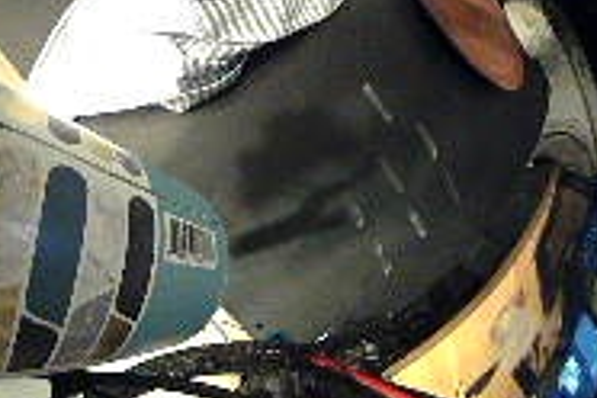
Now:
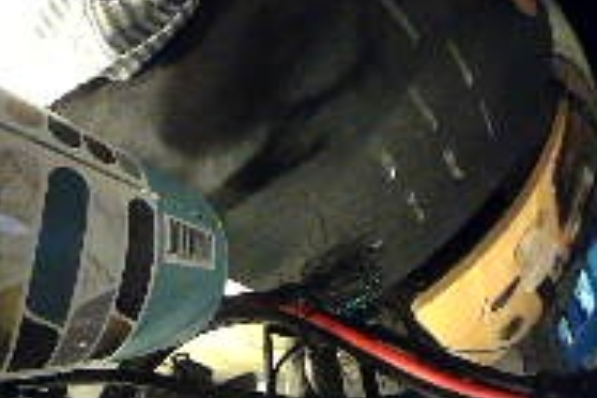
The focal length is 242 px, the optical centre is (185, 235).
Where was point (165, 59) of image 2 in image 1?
[207, 108]
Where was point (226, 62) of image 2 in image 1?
[247, 119]
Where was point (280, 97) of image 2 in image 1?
[279, 151]
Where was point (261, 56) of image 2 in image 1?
[272, 120]
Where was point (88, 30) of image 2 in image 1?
[165, 71]
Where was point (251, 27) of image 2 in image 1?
[269, 99]
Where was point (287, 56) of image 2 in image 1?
[289, 123]
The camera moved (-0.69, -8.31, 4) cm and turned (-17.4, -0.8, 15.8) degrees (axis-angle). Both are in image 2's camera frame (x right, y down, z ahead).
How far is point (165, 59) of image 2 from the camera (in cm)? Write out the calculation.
Match in image 1: (207, 108)
Lens distortion: too large to triangulate
Estimated depth ~ 17.2 cm
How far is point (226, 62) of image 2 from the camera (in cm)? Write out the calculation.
Match in image 1: (247, 119)
Lens distortion: too large to triangulate
Estimated depth ~ 16.7 cm
